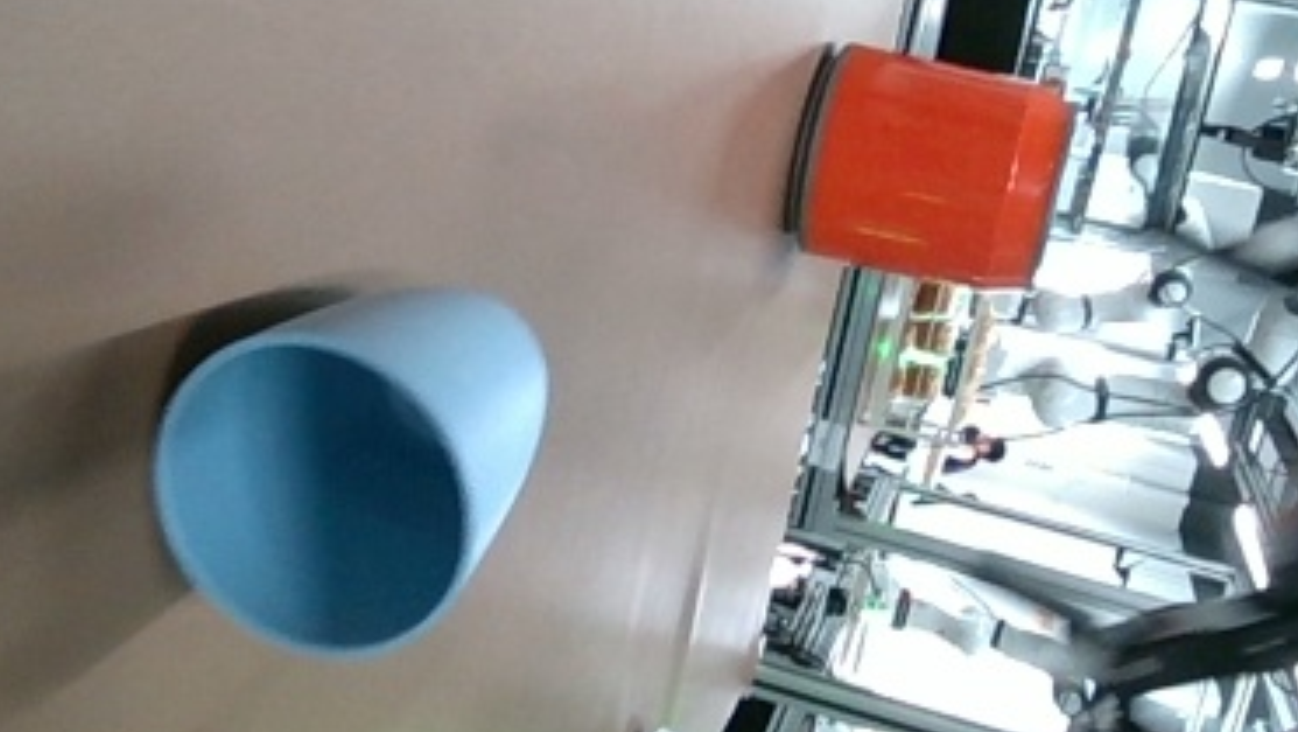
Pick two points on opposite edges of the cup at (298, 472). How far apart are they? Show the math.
Physical span ≈ 9.3 cm
Edges: (155, 472), (526, 472)
Span in the image = 526 - 155 = 371 px
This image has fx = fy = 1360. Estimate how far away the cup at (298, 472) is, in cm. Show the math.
Distance from the camera = focal length × physical span / span in the image = 1360 × 9.3 / 371 = 34.1 cm
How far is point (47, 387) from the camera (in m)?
0.275
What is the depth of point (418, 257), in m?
0.438
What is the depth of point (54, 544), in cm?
28.9
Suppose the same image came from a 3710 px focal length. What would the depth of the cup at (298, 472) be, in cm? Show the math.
Distance from the camera = focal length × physical span / span in the image = 3710 × 9.3 / 371 = 93.0 cm
